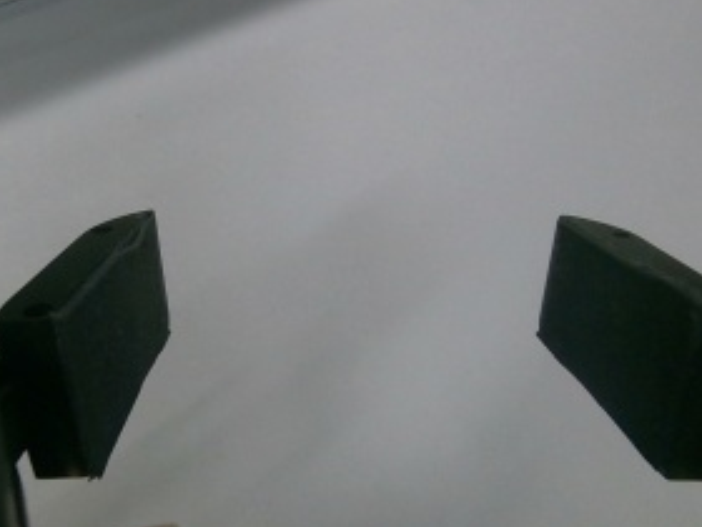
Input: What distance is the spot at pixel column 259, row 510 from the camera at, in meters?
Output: 0.146 m.
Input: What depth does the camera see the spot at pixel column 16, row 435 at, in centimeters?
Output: 7.1 cm.
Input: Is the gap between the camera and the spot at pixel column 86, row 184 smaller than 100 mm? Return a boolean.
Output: False
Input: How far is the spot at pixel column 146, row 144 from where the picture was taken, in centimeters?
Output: 18.2 cm.
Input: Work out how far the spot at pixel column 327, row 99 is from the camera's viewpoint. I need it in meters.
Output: 0.206 m.
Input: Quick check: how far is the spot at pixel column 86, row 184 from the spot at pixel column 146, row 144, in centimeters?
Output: 2.4 cm.
